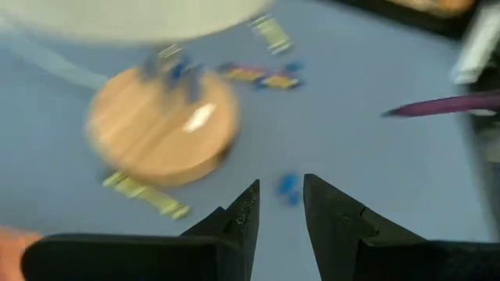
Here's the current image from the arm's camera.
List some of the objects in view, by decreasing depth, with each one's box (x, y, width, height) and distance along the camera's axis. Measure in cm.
black tray: [321, 0, 158, 40]; 46.7 cm
blue candy: [284, 61, 21, 12]; 37.1 cm
blue candy: [217, 62, 19, 11]; 34.6 cm
blue candy: [253, 76, 16, 13]; 34.0 cm
blue candy: [278, 173, 21, 21]; 26.7 cm
blue candy: [170, 56, 21, 31]; 25.6 cm
round wooden board: [88, 68, 151, 119]; 23.8 cm

